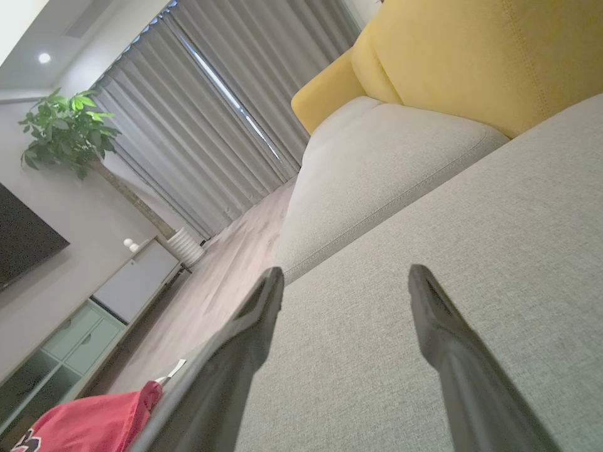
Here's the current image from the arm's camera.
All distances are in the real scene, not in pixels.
direct distance the point at <97, 255>–the point at <504, 272> ... 3.27 meters
3D distance between the point at <36, 225> and the point at <122, 89> ... 1.82 meters
depth of the point at <36, 225> ... 2.54 meters
depth to the point at <504, 272> ... 0.21 meters
the point at <122, 89> observed depth ... 3.64 meters
